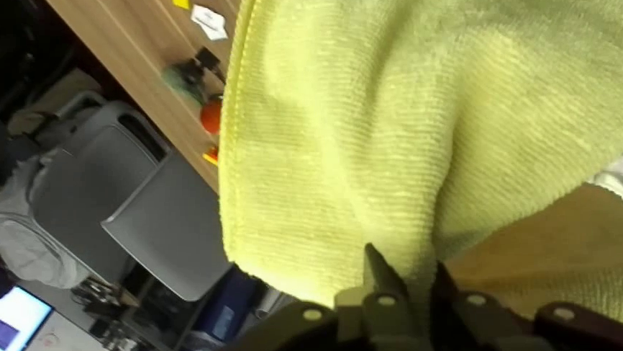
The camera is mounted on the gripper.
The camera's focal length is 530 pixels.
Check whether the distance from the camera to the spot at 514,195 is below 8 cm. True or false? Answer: false
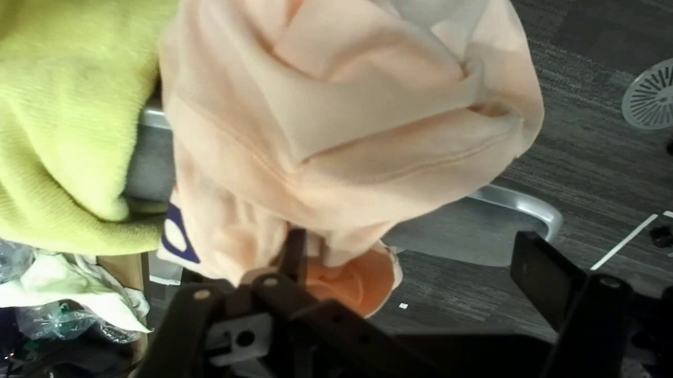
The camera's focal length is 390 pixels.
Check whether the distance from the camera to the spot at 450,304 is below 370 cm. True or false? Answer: true
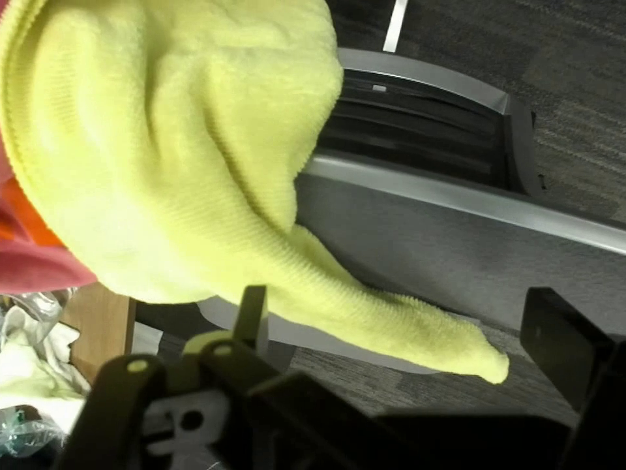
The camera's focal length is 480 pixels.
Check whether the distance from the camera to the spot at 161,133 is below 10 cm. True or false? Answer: false
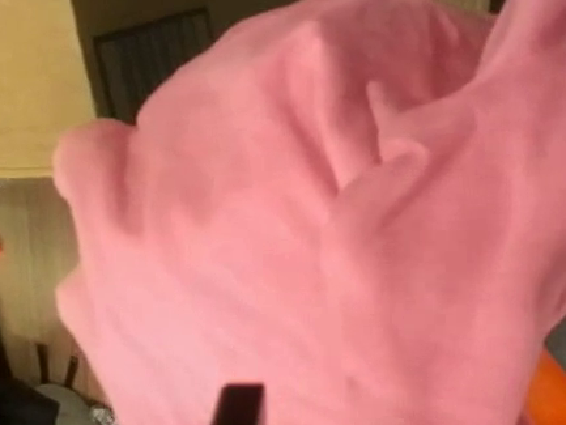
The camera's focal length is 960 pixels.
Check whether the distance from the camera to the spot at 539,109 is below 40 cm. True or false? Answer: true
